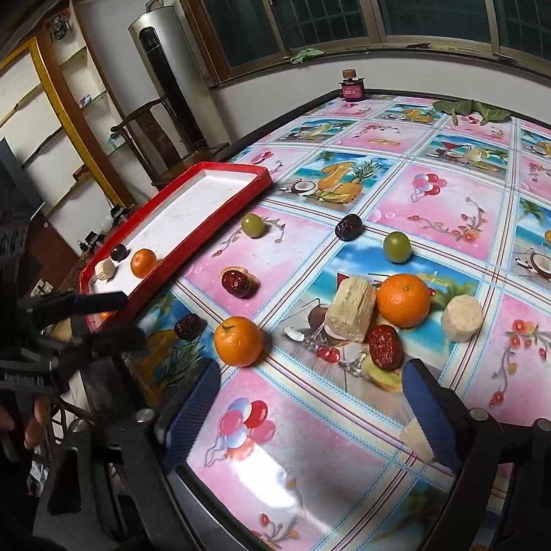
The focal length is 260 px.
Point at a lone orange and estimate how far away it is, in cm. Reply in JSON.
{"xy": [237, 341], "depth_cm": 17.1}
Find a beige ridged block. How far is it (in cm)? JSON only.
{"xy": [351, 309], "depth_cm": 16.3}
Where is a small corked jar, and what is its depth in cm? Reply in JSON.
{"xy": [353, 87], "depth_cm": 50.6}
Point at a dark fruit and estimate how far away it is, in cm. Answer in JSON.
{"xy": [348, 227], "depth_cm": 23.2}
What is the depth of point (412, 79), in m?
0.923
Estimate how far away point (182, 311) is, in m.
0.240
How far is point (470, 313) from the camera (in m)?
0.142
